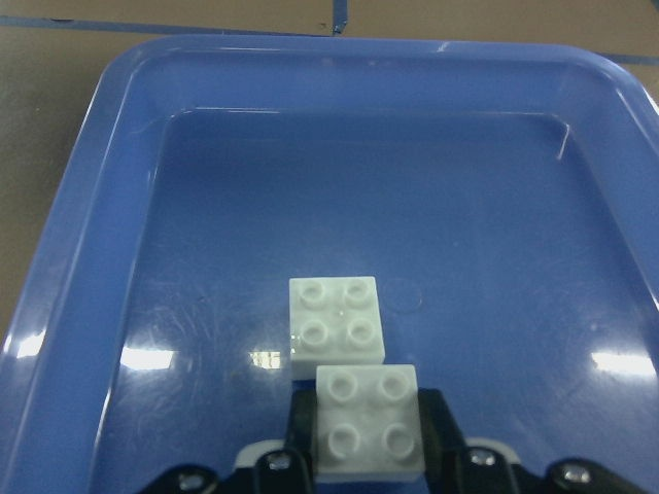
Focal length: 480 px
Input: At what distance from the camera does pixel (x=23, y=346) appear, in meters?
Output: In camera coordinates, pixel (x=23, y=346) has a depth of 0.146m.
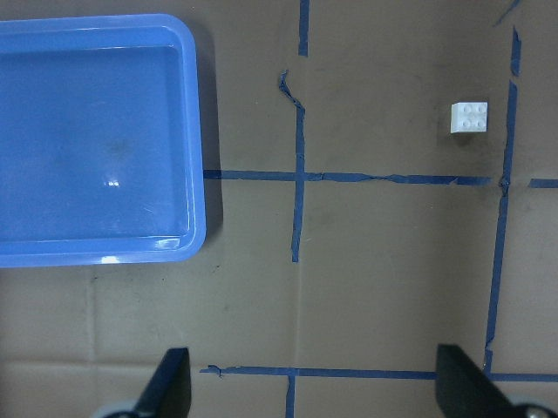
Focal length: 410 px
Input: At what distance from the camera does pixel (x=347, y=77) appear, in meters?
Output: In camera coordinates, pixel (x=347, y=77) has a depth of 0.453m.
